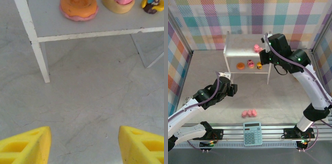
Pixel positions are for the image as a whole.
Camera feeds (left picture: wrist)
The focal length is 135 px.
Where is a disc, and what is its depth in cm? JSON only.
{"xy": [78, 7], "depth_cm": 19.7}
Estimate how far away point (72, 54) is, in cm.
37.8
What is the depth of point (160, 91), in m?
0.365
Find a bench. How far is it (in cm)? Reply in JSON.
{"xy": [109, 24], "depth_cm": 21.6}
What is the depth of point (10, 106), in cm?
30.4
